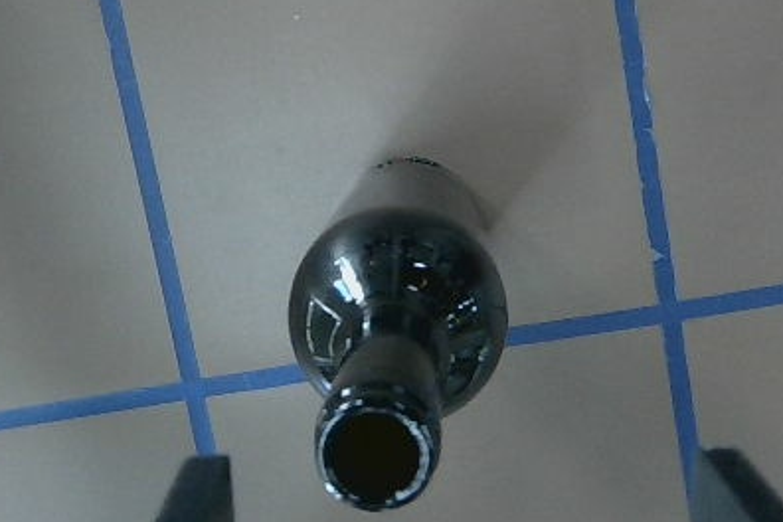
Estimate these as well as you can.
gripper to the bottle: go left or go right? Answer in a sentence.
The bottle is positioned to the gripper's left.
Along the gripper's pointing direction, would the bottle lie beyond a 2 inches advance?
yes
